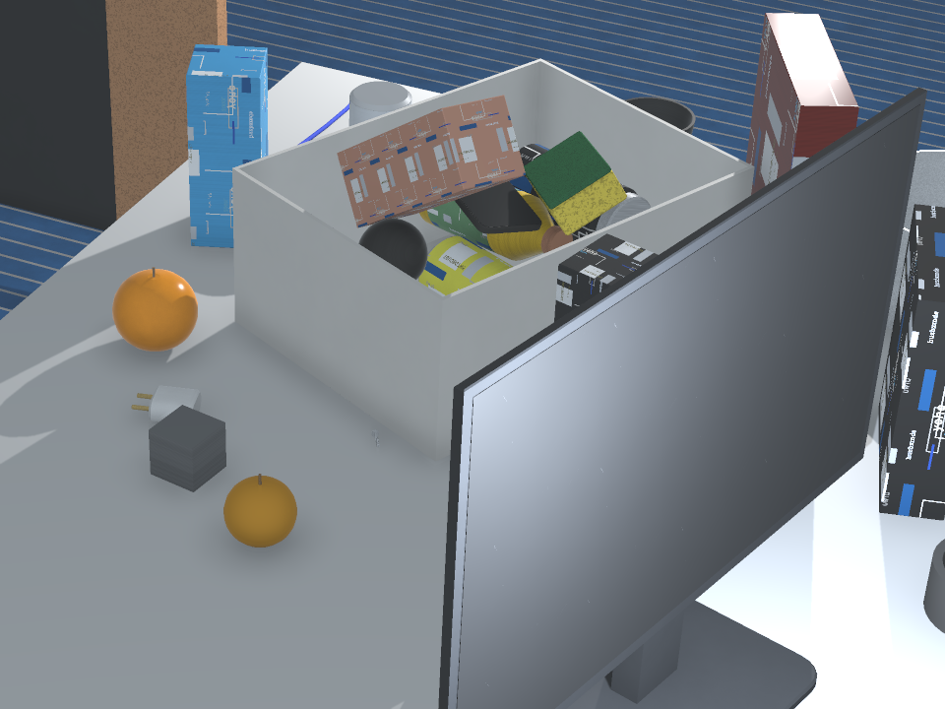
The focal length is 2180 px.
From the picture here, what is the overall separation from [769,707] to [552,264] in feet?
1.53

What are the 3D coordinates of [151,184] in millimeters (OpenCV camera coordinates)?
(-517, -273, 3505)

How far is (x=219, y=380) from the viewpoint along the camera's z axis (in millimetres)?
2052

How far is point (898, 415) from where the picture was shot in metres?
1.86

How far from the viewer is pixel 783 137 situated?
2.02m

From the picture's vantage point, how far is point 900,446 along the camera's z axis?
1882 mm

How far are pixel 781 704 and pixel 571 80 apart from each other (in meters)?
0.80

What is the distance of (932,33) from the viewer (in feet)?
15.82

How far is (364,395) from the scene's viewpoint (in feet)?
6.59

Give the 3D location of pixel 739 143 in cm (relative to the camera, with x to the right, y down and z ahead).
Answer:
(53.2, -42.1, 433.9)

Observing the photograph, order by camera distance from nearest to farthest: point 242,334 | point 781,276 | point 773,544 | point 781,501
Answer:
1. point 781,276
2. point 781,501
3. point 773,544
4. point 242,334

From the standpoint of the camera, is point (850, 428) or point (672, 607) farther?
point (850, 428)

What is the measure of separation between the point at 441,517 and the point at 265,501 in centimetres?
16.6

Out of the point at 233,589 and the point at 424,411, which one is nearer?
the point at 233,589

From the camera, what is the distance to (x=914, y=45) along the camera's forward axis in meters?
4.77

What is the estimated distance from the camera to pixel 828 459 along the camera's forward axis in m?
1.78

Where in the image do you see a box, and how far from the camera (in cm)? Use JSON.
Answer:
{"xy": [916, 379], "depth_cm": 184.4}

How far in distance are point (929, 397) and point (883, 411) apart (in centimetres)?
15.4
